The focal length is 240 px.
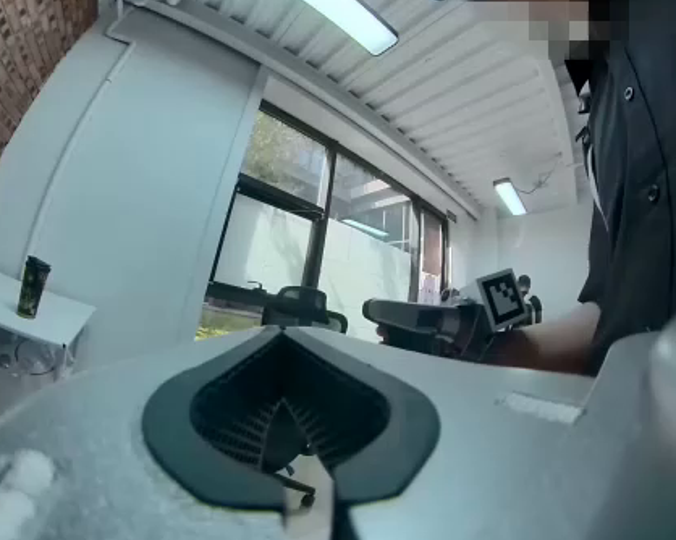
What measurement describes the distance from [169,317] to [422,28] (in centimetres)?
259.4

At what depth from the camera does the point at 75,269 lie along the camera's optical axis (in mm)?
792

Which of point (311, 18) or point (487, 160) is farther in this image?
point (487, 160)

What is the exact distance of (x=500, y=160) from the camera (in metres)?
2.80

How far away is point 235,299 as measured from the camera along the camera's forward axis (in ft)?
5.39

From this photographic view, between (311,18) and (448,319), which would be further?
(311,18)

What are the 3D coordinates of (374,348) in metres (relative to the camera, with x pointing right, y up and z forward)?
(0.015, -0.031, 0.101)

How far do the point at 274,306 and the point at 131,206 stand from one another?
1.00 meters

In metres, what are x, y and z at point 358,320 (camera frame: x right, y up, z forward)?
(0.213, -0.527, 2.627)

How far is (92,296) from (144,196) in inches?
23.96

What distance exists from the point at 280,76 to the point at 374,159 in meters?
1.41

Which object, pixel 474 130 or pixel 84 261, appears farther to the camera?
pixel 474 130

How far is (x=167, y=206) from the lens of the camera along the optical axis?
1.09 meters

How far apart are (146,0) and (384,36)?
1.54 metres

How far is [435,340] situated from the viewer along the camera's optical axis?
0.31 m

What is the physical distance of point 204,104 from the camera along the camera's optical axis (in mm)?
1168

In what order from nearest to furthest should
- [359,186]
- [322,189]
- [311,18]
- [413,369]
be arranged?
1. [413,369]
2. [311,18]
3. [322,189]
4. [359,186]

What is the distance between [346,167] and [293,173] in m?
0.72

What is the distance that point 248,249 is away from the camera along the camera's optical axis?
179.1 centimetres

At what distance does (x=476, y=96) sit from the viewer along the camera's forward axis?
186.6 cm

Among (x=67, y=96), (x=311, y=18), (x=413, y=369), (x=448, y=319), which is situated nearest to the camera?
(x=413, y=369)

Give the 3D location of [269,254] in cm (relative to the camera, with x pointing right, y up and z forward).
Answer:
(-54.8, 11.3, 192.2)

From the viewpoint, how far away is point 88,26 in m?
0.50
